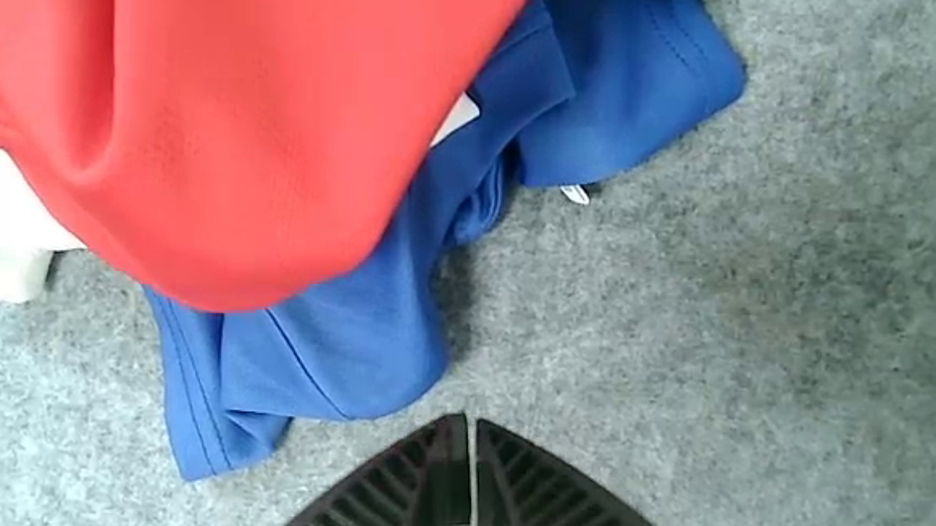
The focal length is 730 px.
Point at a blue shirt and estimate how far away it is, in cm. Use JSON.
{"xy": [351, 326], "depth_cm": 21.5}
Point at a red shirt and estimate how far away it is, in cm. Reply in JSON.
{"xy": [241, 86], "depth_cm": 11.8}
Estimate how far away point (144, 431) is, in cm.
25.9
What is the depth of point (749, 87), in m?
0.225
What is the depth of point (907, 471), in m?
0.212
